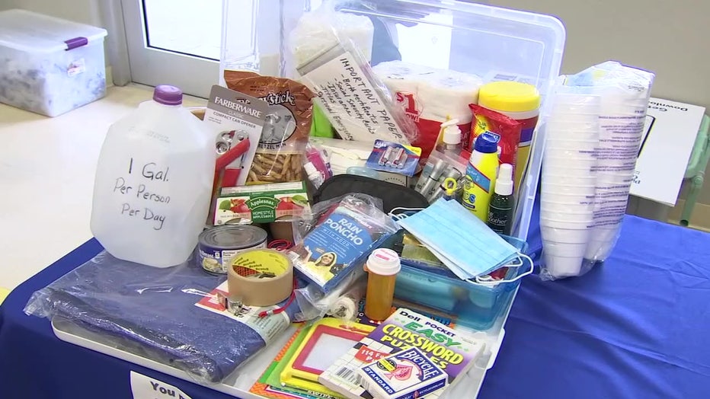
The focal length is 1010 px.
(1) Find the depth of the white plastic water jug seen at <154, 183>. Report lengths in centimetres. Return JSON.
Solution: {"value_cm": 140.7}
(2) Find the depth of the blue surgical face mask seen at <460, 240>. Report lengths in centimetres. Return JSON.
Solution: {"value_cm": 143.3}
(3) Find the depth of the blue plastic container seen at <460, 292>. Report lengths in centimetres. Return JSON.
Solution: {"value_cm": 138.6}
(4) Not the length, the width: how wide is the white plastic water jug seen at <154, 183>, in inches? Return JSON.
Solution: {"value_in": 6.4}
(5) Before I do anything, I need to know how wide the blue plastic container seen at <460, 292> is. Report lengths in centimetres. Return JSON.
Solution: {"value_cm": 16.4}
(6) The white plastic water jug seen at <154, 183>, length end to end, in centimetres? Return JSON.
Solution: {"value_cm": 25.0}
